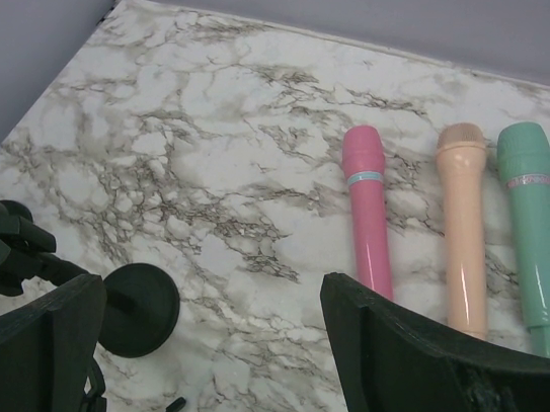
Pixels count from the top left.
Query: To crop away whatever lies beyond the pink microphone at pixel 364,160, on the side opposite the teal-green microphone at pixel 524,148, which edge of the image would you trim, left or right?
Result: left
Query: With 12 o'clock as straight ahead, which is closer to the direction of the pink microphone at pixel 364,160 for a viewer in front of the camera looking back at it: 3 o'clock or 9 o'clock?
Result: 9 o'clock
